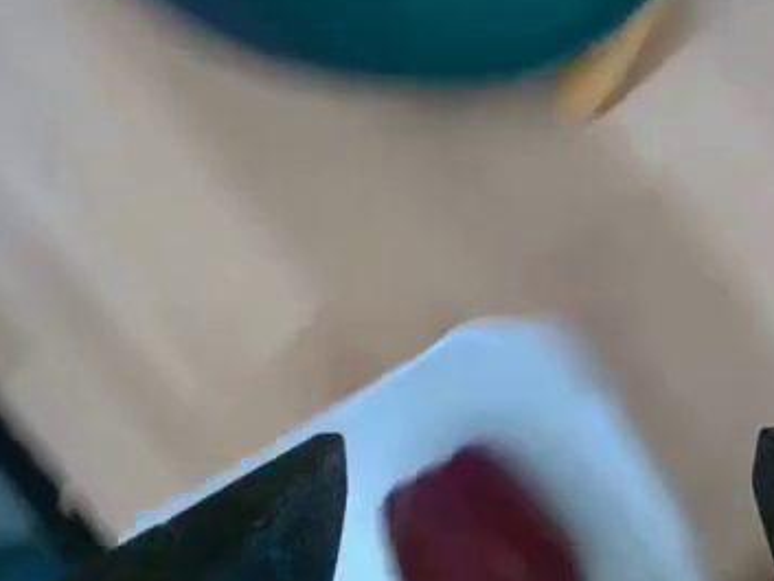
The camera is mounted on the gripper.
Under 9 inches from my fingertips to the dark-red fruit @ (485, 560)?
yes
